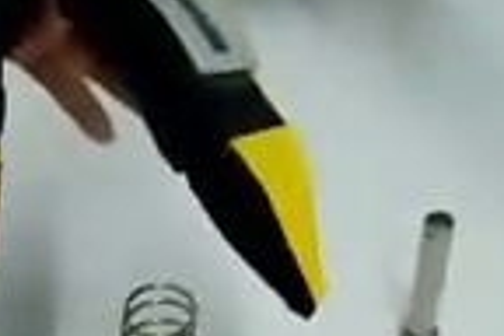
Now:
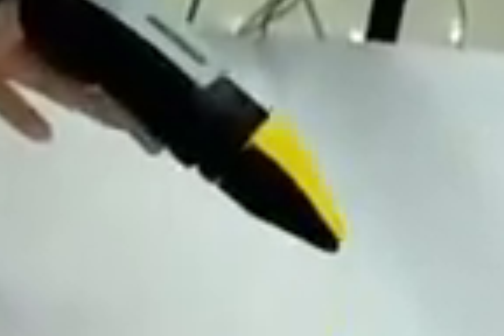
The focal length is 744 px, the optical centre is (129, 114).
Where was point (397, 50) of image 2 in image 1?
out of view
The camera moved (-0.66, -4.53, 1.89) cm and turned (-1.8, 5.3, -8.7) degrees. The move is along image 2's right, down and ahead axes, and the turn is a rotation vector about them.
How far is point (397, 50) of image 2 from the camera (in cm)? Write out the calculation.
Same point in image 1: out of view, so can't triangulate
Depth by eye: about 64.0 cm
